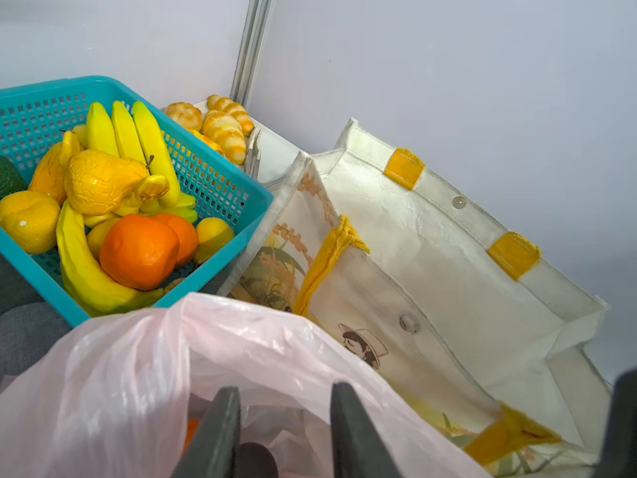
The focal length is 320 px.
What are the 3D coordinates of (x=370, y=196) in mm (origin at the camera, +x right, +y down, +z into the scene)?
(62, -50, 415)

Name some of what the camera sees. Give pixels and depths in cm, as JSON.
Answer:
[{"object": "cream tote", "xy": [435, 245], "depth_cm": 41.3}]

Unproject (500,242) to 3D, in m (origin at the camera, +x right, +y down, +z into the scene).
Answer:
(0.188, 0.002, 0.370)

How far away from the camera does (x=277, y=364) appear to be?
0.120 metres

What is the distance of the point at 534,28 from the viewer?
1.599 ft

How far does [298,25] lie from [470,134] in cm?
38.4

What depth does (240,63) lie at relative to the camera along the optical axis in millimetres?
707

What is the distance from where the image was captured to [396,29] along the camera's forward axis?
1.854 feet

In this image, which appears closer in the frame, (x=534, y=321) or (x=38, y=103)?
(x=534, y=321)

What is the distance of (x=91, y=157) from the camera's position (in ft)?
1.028

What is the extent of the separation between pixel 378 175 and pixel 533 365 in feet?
0.744

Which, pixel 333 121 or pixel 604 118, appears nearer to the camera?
pixel 604 118

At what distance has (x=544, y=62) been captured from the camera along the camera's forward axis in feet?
1.641

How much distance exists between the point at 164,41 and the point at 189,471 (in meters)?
0.642

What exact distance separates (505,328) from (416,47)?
0.442 m

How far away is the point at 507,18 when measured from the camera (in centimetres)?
49.5

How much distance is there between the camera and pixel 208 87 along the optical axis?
0.680 meters

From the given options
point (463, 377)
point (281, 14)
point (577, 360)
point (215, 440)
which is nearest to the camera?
point (215, 440)
